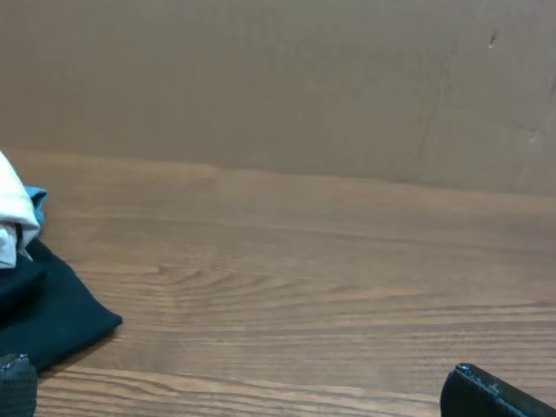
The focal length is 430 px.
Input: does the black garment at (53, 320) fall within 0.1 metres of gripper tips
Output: no
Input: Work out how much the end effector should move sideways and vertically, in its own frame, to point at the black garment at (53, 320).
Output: 0.130 metres left and 0.115 metres down
